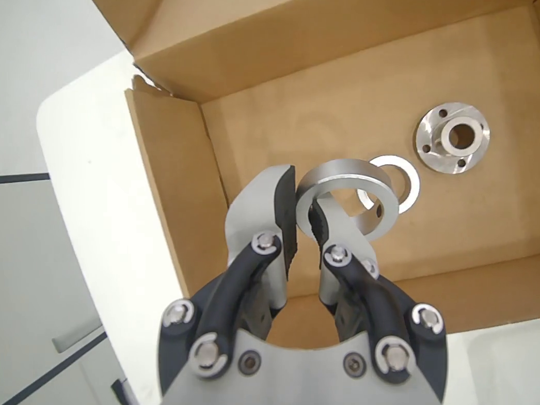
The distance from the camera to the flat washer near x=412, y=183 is 19.4 centimetres.
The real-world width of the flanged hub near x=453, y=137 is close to 5.8 centimetres.
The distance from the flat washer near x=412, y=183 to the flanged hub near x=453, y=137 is 5.0 centimetres.
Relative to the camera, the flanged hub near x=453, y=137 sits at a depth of 19.4 centimetres.
